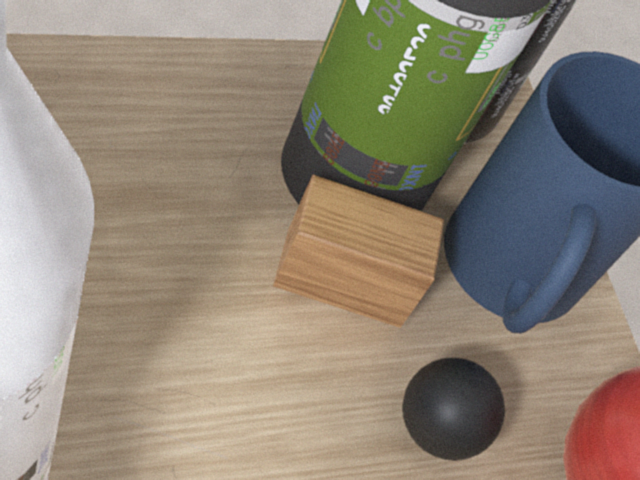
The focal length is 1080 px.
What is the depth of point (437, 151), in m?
0.463
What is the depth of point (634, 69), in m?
0.466
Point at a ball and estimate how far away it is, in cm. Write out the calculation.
Pixel: (453, 408)
Opposite edges: (453, 357), (453, 460)
Size in the image = 460 - 357 = 103 px
Real size ≈ 4.2 cm
Distance from the camera = focal length * real size / size in the image = 1080 * 4.2 / 103 = 44.0 cm
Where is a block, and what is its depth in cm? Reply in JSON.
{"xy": [359, 252], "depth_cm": 45.1}
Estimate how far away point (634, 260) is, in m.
1.494
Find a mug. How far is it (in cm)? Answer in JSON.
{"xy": [554, 194], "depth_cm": 44.0}
